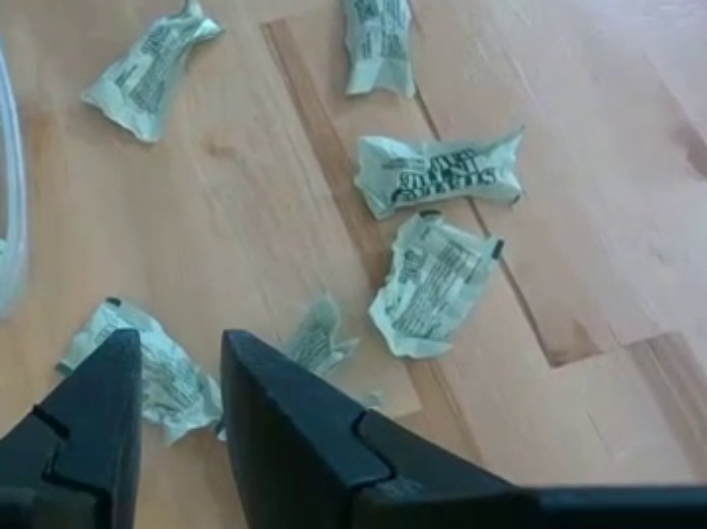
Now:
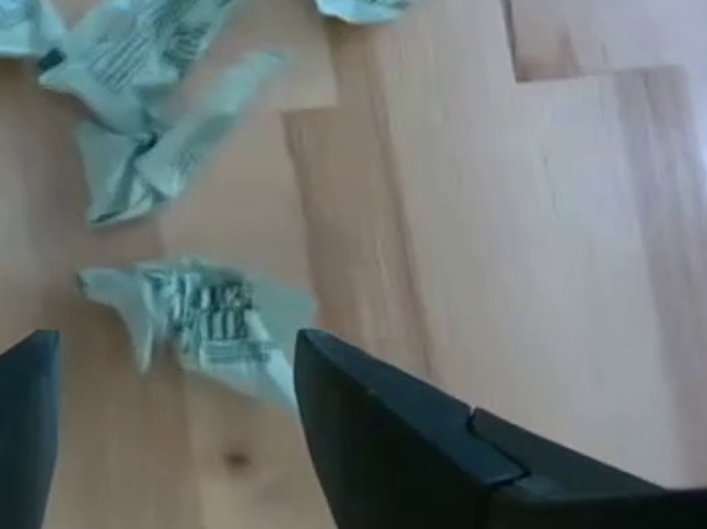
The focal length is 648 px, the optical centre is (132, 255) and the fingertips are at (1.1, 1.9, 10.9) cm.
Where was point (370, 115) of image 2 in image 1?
[447, 408]
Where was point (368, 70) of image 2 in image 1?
[438, 380]
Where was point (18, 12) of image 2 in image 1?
[196, 393]
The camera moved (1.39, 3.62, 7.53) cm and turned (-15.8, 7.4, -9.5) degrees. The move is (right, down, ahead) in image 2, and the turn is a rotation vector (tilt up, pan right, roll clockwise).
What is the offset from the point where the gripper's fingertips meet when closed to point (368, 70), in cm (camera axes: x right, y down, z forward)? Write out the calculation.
In image 1: (438, 380)
Lens distortion: small
Without the rotation = (438, 380) rotated by (15.8, -7.4, 9.5) degrees = (327, 237)
Disparity in y = 237 − 70 = 167 px
Pixels from centre = 237 − 255 = -18 px
Depth = (focal length × move down − pixels from centre × move ahead) ÷ disparity = (648 × 3.62 − (-18) × 7.53) ÷ 167 = (2345.76 − (-135.54)) ÷ 167 = 2481.3 ÷ 167 = 14.9 cm
Right of the camera = (x − centre x) × depth ÷ focal length = (368 − 132) × 14.9 ÷ 648 = 5.4 cm
Down from the camera = (y − centre y) × depth ÷ focal length = (70 − 255) × 14.9 ÷ 648 = -4.3 cm
From the fingertips = (right, down, depth) − fingertips = (5.4, -4.3, 14.9) − (1.1, 1.9, 10.9) = (4.3, -6.2, 4.0) cm
Between the fingers? no
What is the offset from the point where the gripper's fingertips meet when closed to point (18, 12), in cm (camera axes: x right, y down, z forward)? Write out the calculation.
In image 1: (196, 393)
Lens distortion: small
Without the rotation = (196, 393) rotated by (15.8, -7.4, 9.5) degrees = (103, 214)
Disparity in y = 214 − 12 = 202 px
Pixels from centre = 214 − 255 = -41 px
Depth = (focal length × move down − pixels from centre × move ahead) ÷ disparity = (648 × 3.62 − (-41) × 7.53) ÷ 202 = (2345.76 − (-308.73)) ÷ 202 = 2654.49 ÷ 202 = 13.1 cm
Right of the camera = (x − centre x) × depth ÷ focal length = (18 − 132) × 13.1 ÷ 648 = -2.3 cm
Down from the camera = (y − centre y) × depth ÷ focal length = (12 − 255) × 13.1 ÷ 648 = -4.9 cm
From the fingertips = (right, down, depth) − fingertips = (-2.3, -4.9, 13.1) − (1.1, 1.9, 10.9) = (-3.4, -6.8, 2.2) cm
Between the fingers? no
